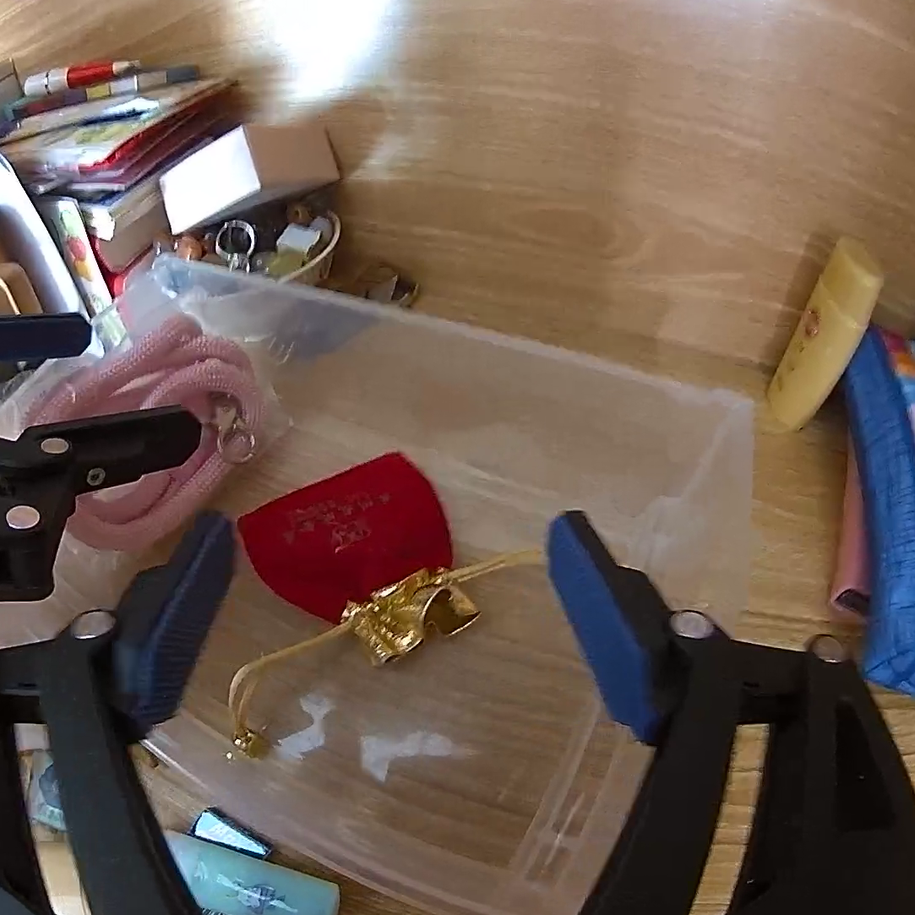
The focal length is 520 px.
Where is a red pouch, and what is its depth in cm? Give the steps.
Pixel: (352, 534)
Opposite edges: (265, 582), (437, 496)
Size in the image = √((437 − 265)² + (582 − 496)²) = 192 px
Physical size ≈ 7.4 cm
Distance from the camera = focal length × physical size / size in the image = 520 × 7.4 / 192 = 20.0 cm
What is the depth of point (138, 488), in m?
0.194
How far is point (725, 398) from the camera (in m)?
0.145
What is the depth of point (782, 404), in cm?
22.3
